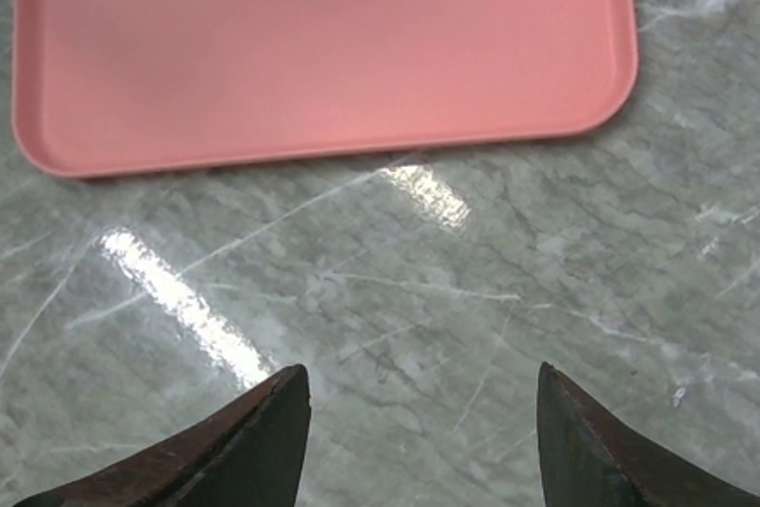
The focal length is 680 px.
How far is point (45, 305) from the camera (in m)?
0.34
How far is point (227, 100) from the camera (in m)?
0.34
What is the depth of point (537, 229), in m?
0.32
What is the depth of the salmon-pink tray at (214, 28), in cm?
34.2
